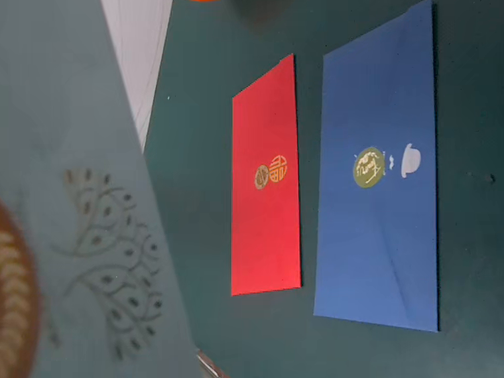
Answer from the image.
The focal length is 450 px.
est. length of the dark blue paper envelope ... 9 inches.
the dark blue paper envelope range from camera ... 13 inches.
